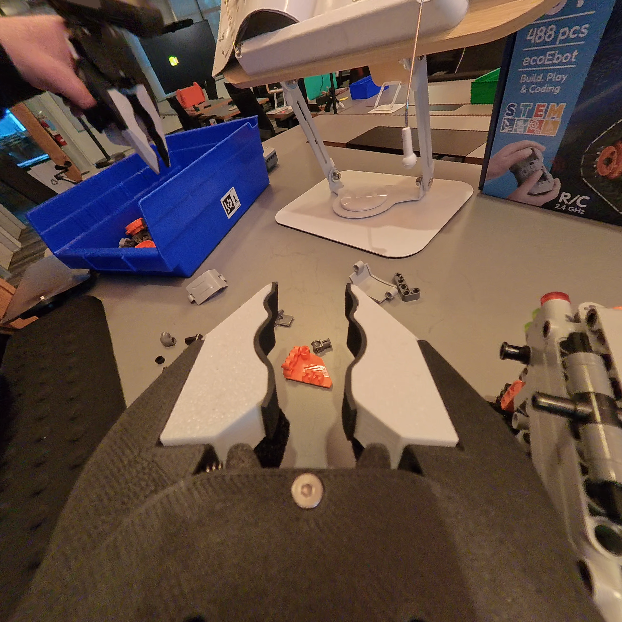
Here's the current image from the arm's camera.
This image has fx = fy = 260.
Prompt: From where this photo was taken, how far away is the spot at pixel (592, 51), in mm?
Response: about 185 mm

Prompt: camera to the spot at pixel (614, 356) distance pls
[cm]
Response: about 6.7 cm

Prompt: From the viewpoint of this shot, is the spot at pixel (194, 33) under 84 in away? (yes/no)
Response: no

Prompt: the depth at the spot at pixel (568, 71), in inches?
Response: about 7.8 in

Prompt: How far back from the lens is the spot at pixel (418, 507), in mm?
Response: about 47 mm

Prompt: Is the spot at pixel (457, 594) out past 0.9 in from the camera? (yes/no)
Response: yes

